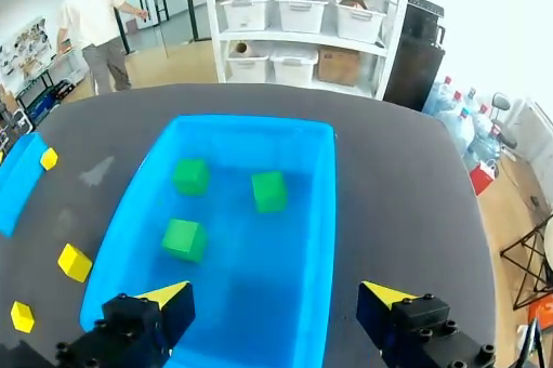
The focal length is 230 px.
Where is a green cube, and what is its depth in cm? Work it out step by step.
Location: (268, 185)
Endpoints: (267, 172), (273, 211)
Apparent size = sqrt((273 - 267)^2 + (211 - 172)^2) = 39 px
Physical size: about 3.9 cm
Depth = focal length * physical size / apparent size = 230 * 3.9 / 39 = 23.0 cm
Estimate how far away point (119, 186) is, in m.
0.257
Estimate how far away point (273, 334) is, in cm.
17.0
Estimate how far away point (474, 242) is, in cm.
21.7
